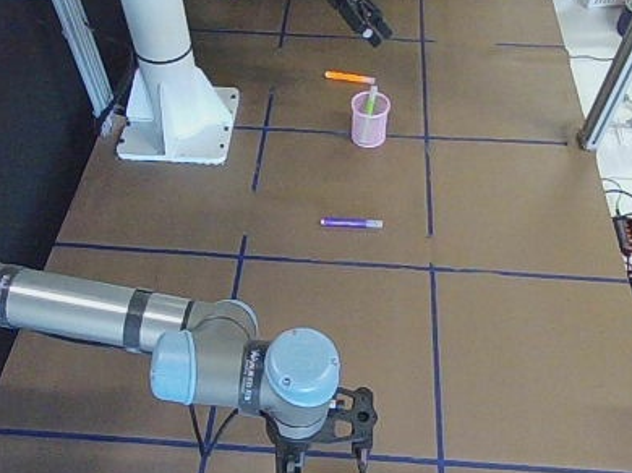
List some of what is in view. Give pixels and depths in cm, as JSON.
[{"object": "pink mesh pen holder", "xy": [368, 120], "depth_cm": 140.8}]
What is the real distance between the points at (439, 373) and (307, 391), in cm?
56.8
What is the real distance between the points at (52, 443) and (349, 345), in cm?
54.8
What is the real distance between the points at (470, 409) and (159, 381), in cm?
63.6
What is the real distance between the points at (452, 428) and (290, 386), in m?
0.546
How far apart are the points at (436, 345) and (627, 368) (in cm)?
35.3
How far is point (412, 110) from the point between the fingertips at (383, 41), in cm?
28.2
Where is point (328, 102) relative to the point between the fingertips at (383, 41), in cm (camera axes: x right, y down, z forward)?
-11.3, 5.0, 27.3
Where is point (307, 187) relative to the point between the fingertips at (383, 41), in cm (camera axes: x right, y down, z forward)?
-16.3, 29.3, 10.0
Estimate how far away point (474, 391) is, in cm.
108.2
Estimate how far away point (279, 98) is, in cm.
154.8
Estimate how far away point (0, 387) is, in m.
1.080
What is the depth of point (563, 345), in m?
1.131
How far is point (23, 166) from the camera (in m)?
1.307
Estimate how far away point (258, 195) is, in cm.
135.2
